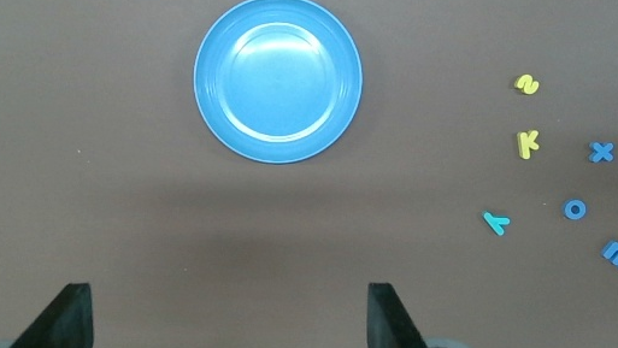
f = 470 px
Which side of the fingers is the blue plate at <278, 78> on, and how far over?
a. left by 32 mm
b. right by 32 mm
b
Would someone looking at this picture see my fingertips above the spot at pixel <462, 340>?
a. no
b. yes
b
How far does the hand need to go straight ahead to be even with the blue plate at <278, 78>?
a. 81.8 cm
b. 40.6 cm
b
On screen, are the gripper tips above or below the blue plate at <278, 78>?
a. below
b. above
a
